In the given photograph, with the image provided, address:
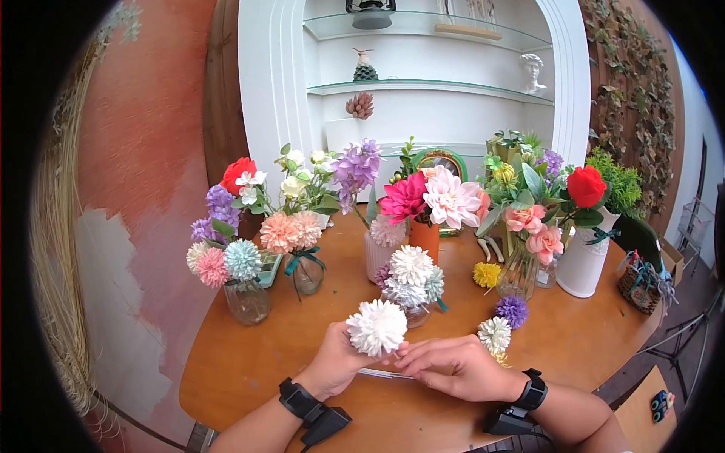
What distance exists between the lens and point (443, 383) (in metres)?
0.22

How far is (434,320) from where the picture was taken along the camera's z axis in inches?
15.36

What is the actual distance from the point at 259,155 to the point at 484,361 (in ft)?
2.16

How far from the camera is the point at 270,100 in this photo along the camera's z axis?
1.541 ft

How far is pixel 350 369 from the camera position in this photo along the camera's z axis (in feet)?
0.76

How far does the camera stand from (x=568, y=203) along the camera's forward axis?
26.6cm

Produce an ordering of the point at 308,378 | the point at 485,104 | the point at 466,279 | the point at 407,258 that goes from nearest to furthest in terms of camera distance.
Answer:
the point at 308,378 → the point at 407,258 → the point at 466,279 → the point at 485,104

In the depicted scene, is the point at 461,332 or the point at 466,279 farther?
the point at 466,279

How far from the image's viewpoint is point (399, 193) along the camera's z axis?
0.39 meters

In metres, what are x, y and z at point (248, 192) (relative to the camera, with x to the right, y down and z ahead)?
(-0.187, -0.062, 0.291)

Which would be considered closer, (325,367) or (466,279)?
(325,367)

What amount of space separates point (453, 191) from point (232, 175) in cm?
34.0

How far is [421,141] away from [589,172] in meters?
0.54

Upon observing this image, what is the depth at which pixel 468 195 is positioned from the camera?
336 millimetres

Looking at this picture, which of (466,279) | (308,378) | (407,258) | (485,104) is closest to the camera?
(308,378)

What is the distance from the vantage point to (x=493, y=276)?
428 mm

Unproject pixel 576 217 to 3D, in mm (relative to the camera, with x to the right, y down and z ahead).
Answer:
(297, -29, 254)

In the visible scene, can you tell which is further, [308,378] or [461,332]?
[461,332]

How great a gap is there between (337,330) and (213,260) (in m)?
0.22

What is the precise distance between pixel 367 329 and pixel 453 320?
0.23 metres

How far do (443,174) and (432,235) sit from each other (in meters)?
0.14

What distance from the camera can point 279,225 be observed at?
0.34 metres

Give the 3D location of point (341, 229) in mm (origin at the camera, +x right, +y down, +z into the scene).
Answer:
(-112, -21, 691)
